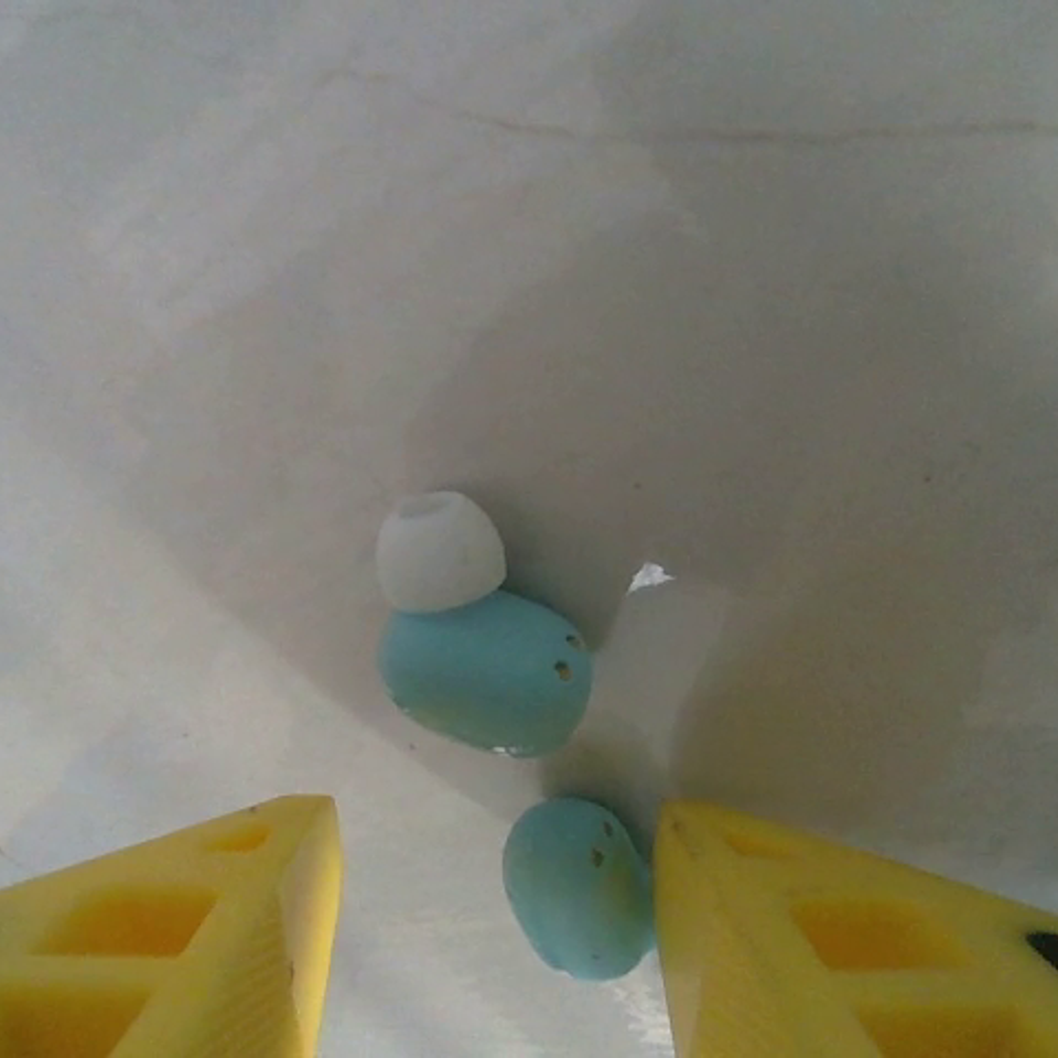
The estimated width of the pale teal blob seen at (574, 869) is 1.6 centimetres.
